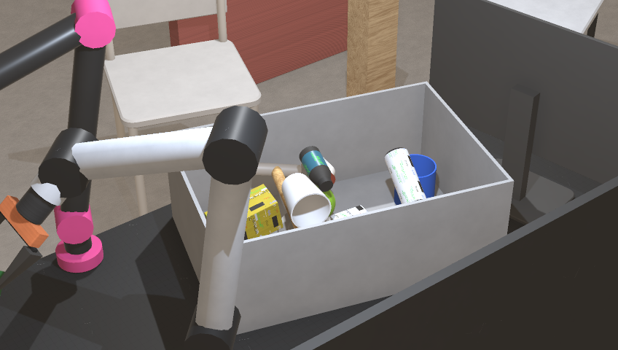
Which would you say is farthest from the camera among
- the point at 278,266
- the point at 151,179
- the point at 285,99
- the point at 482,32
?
the point at 285,99

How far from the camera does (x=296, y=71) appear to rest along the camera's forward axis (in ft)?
14.03

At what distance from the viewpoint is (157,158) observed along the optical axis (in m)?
1.65

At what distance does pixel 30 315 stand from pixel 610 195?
112.9 centimetres

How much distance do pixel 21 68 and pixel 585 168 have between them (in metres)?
1.15

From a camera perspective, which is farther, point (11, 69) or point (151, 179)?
point (151, 179)

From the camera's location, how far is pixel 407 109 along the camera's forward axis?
7.722ft

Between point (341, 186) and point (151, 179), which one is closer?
point (341, 186)

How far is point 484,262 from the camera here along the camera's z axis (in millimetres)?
1755

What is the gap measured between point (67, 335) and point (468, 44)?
1.03 m

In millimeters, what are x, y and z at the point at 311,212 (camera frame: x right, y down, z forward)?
(5, 76, 2115)

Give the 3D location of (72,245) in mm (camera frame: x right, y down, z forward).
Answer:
(-482, 143, 2135)

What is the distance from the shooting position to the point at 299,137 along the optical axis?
2.29 meters

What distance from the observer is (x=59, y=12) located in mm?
4714

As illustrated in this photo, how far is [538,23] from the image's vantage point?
2.10m

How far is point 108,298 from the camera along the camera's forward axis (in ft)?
6.87

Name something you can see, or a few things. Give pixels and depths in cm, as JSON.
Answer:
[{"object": "monitor", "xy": [529, 95], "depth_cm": 217.2}, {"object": "cup", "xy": [307, 205], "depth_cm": 213.0}]

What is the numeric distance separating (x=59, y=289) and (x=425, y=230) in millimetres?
746
